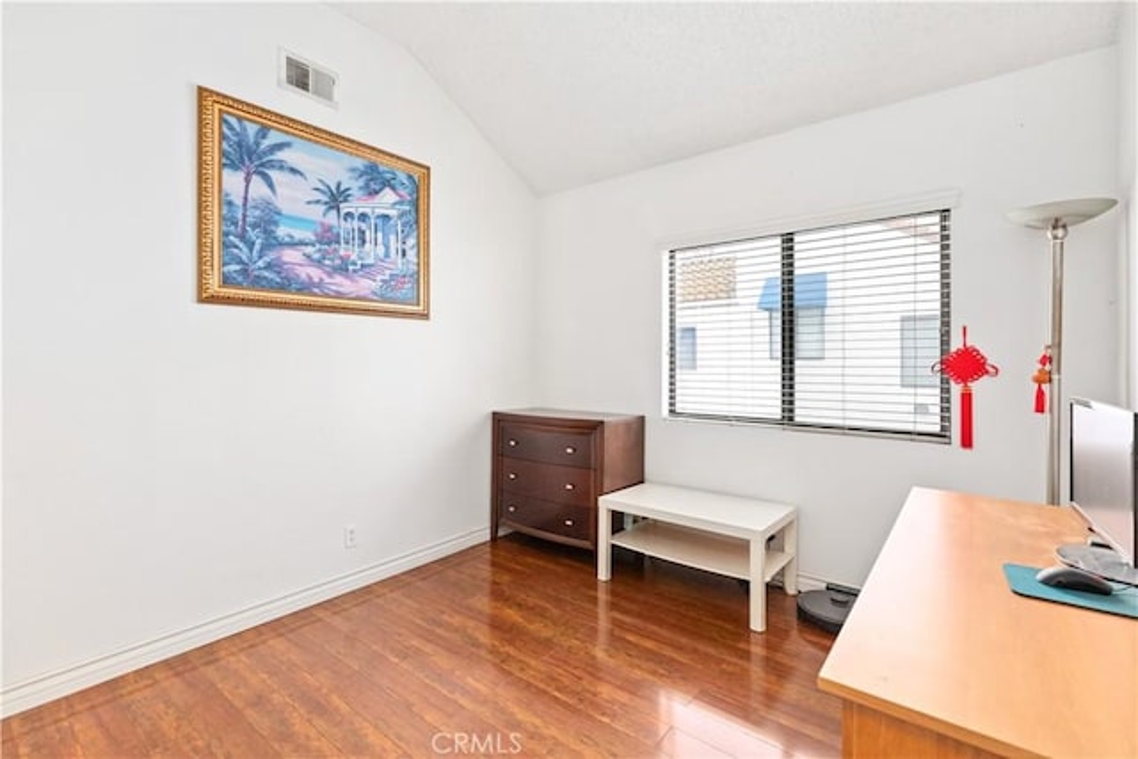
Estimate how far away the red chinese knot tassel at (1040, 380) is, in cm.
211.9
